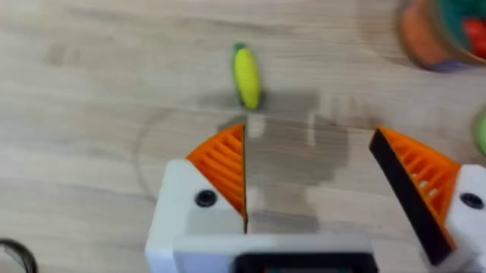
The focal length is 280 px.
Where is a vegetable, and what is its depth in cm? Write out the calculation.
Position in the image: (244, 75)
Edge pixels: (232, 77), (259, 74)
Span in pixels = sqrt((259 - 232)**2 + (77 - 74)**2) = 27 px
Physical span ~ 3.9 cm
Depth = focal length * physical span / span in pixels = 280 * 3.9 / 27 = 40.4 cm
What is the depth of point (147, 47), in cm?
44.0
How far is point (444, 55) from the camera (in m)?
0.353
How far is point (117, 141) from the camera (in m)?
0.425
